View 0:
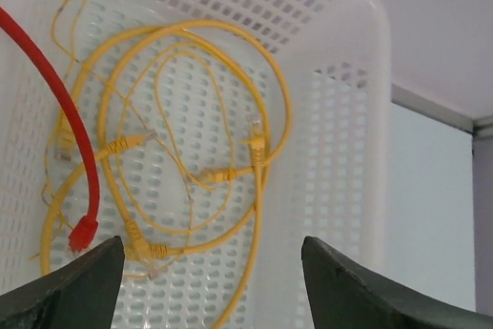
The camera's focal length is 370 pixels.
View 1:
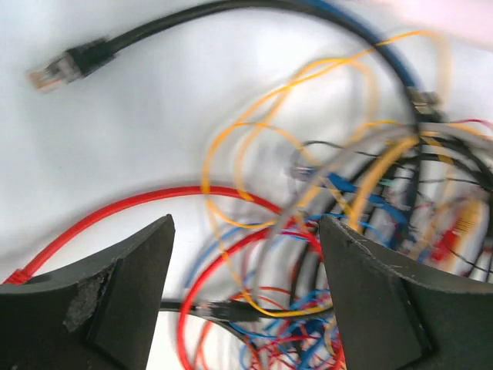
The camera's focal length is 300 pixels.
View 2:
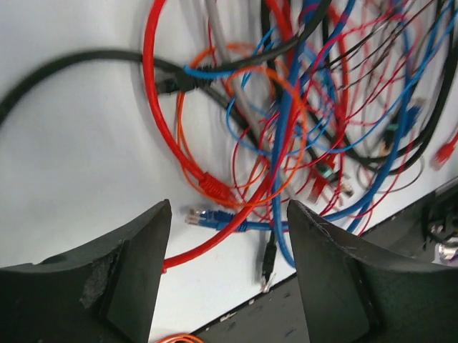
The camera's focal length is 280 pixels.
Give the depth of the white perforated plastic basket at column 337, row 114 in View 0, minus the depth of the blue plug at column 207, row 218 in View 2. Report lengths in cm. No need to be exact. 12 cm.
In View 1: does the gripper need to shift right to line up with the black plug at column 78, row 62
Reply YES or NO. NO.
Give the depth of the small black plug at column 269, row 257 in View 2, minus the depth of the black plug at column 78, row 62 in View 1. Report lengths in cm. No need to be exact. 9 cm.
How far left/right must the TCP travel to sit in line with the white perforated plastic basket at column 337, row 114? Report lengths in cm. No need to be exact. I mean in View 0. Right: 10 cm.
